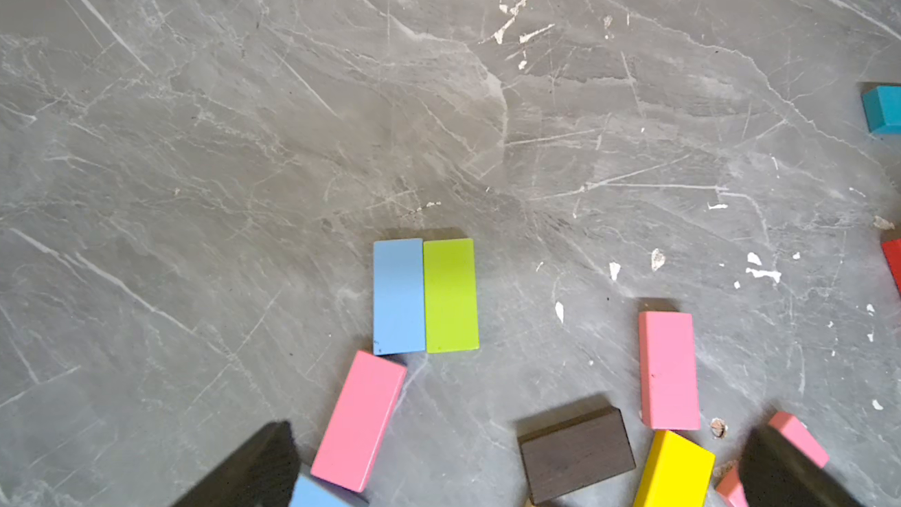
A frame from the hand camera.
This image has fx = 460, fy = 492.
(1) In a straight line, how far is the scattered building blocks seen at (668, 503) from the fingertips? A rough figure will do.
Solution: That's about 21 cm.
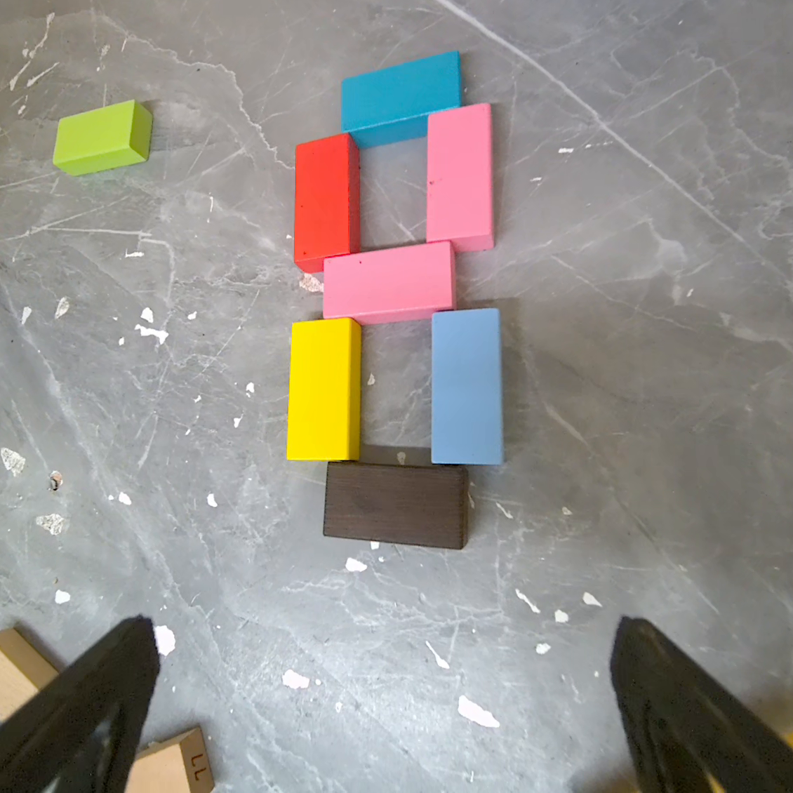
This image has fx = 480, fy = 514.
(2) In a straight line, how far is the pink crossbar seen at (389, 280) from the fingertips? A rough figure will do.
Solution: That's about 15 cm.
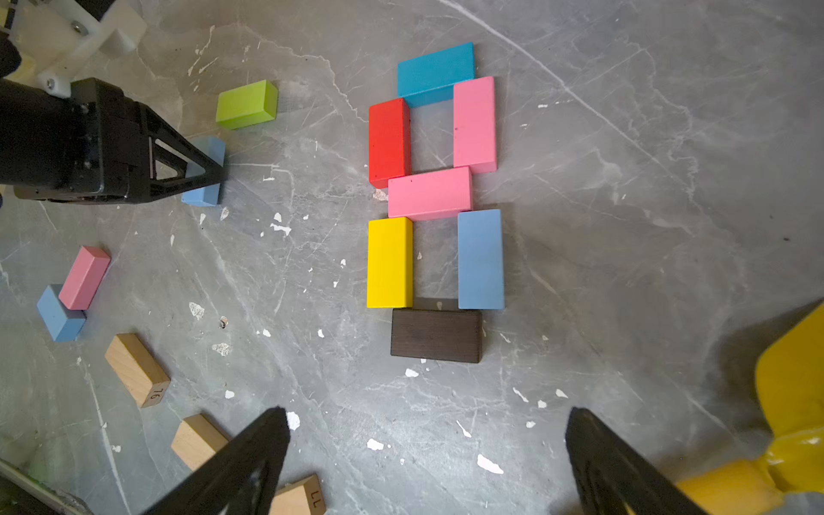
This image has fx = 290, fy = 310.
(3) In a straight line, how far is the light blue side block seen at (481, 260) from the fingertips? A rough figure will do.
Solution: That's about 11 cm.
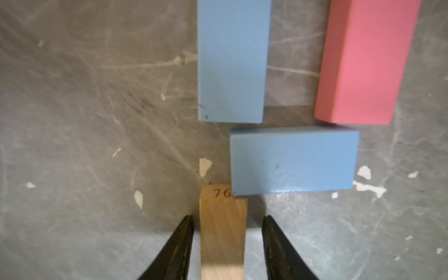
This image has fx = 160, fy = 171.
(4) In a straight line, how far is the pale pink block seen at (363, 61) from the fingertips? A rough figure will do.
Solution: That's about 10 cm.
